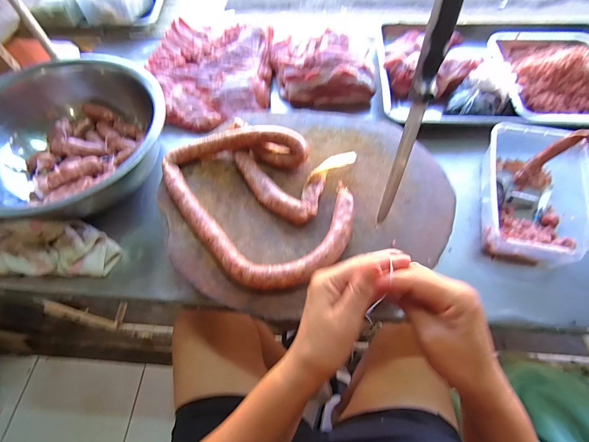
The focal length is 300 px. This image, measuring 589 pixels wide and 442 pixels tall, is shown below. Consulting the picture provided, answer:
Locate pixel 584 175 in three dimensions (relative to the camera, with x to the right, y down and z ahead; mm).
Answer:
(498, -77, 513)

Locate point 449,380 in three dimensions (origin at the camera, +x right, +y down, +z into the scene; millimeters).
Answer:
(130, 133, 250)

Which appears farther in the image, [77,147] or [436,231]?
[77,147]

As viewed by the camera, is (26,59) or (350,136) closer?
(350,136)

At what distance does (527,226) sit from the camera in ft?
1.74

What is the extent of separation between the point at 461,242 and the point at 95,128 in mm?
798

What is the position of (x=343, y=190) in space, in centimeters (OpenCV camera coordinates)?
(7.7, -4.8, 47.0)

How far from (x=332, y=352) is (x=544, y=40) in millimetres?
952

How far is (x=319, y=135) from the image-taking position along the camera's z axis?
552 millimetres

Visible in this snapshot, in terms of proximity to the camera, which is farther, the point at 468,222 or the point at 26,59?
the point at 26,59

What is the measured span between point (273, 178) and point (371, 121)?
233 millimetres

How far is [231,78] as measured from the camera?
0.70 meters

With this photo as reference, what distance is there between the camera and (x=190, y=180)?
1.644 ft

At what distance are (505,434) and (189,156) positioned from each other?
521 millimetres

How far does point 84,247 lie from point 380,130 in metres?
0.56

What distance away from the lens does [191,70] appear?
714mm

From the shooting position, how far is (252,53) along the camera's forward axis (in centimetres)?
74.6

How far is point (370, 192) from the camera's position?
49.3cm

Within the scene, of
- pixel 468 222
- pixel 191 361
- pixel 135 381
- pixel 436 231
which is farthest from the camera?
pixel 135 381

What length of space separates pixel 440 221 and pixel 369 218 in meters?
0.11

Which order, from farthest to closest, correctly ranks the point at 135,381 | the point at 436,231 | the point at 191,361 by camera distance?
the point at 135,381, the point at 191,361, the point at 436,231

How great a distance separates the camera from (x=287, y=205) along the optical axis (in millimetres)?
449

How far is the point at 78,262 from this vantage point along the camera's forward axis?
1.667 ft
